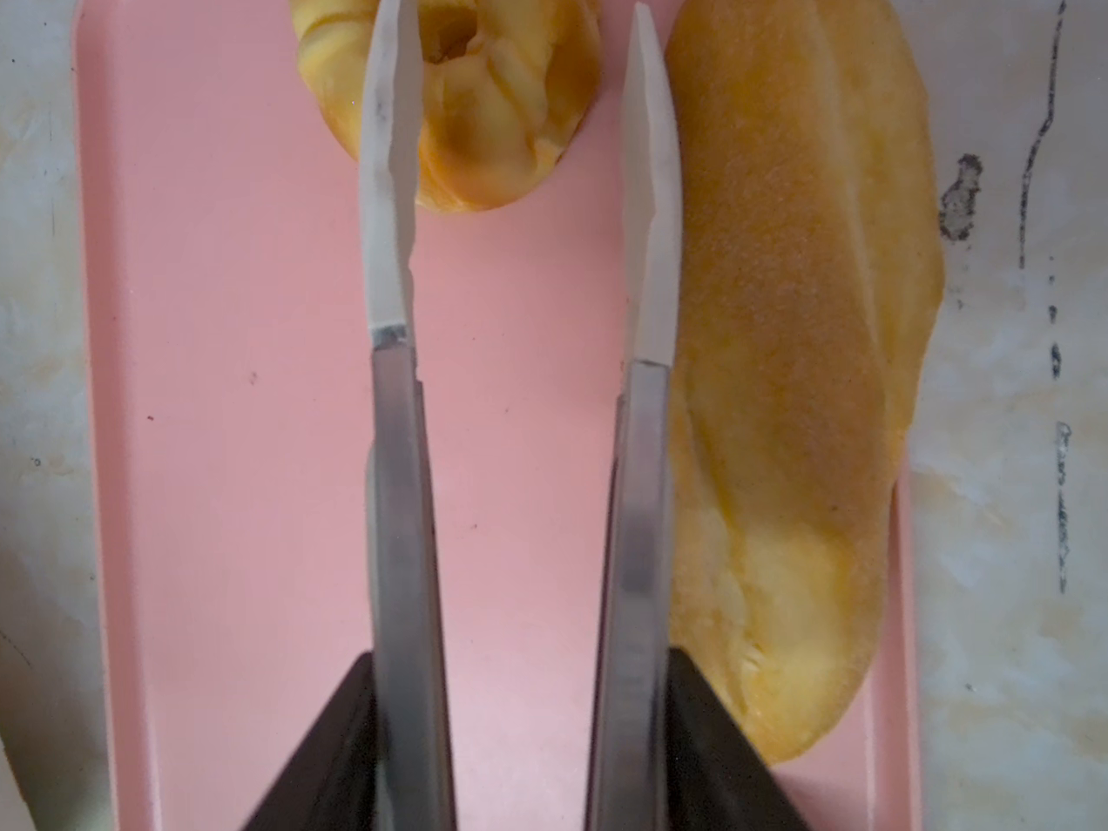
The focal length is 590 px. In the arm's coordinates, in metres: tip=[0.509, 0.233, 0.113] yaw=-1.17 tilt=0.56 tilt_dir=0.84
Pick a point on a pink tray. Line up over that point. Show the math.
Pink tray: pixel (225, 388)
Going straight down, the gripper lands at: (504, 692)
Offset right in the picture ≈ -0.132 m
Offset up in the picture ≈ 0.045 m
Picture right, in the arm's axes = (cos(yaw), sin(yaw)) = (cos(-1.17), sin(-1.17)) = (0.390, -0.921)
Picture up, in the arm's axes = (-sin(yaw), cos(yaw)) = (0.921, 0.390)
Move = offset right × picture right + offset up × picture up = -0.132 × (0.390, -0.921) + 0.045 × (0.921, 0.390) = (-0.010, 0.139) m
New position = tip + move = (0.509, 0.233) + (-0.010, 0.139) = (0.499, 0.372) m
Distance to move = √((-0.010)² + 0.139²) = 0.139 m
Already lined up (within 0.02 m)? 0.139 ≥ 0.02, so no
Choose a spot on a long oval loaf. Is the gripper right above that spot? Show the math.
Long oval loaf: pixel (795, 342)
Going straight down, the gripper lands at: (504, 692)
Offset right in the picture ≈ 0.050 m
Offset up in the picture ≈ 0.054 m
Picture right, in the arm's axes = (cos(yaw), sin(yaw)) = (cos(-1.17), sin(-1.17)) = (0.390, -0.921)
Picture up, in the arm's axes = (-sin(yaw), cos(yaw)) = (0.921, 0.390)
Move = offset right × picture right + offset up × picture up = 0.050 × (0.390, -0.921) + 0.054 × (0.921, 0.390) = (0.069, -0.025) m
New position = tip + move = (0.509, 0.233) + (0.069, -0.025) = (0.578, 0.208) m
Distance to move = √(0.069² + (-0.025)²) = 0.073 m
Lined up (within 0.02 m)? 0.073 ≥ 0.02, so no
